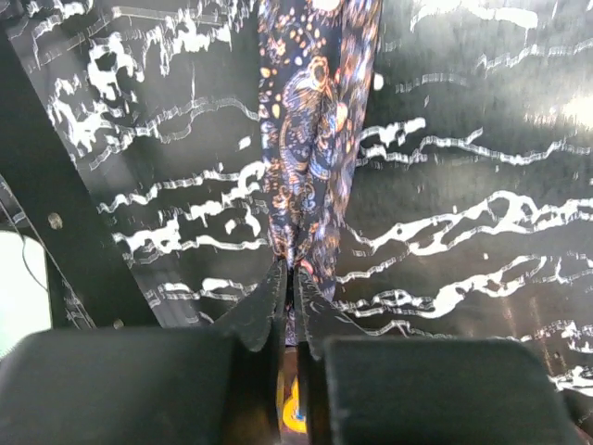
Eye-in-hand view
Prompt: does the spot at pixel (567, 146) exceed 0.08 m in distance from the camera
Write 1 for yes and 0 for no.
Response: 1

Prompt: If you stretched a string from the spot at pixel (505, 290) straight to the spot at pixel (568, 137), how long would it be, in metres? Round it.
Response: 0.10 m.

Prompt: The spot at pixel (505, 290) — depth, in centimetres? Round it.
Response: 24 cm.

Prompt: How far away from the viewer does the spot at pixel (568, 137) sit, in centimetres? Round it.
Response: 19 cm.

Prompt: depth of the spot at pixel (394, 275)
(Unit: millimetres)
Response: 263 mm.

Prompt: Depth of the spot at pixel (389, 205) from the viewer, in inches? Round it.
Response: 9 in.

